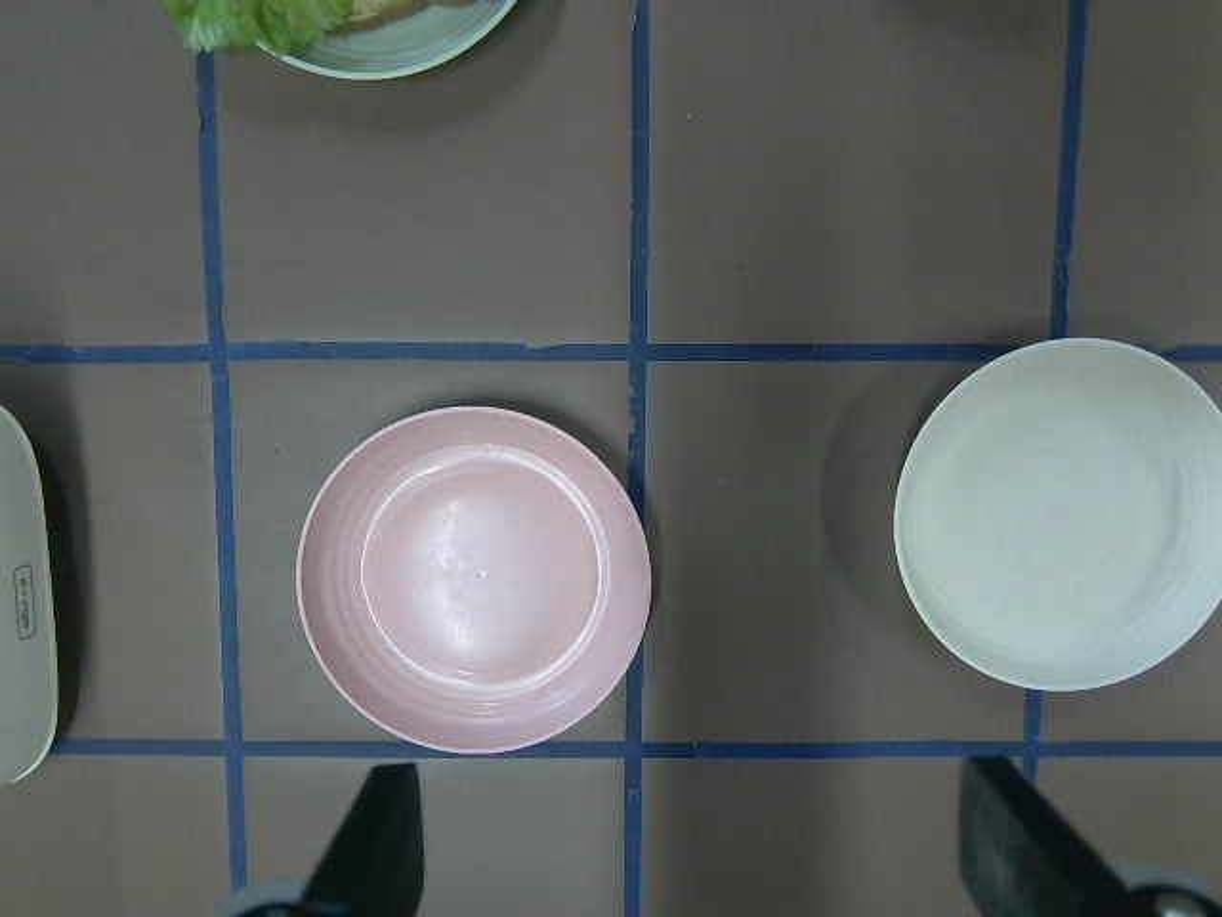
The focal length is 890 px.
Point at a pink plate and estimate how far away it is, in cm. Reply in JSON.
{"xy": [472, 554], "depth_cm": 52.9}
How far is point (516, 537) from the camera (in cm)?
52.8
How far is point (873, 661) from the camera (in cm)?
53.7
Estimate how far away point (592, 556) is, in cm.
52.9
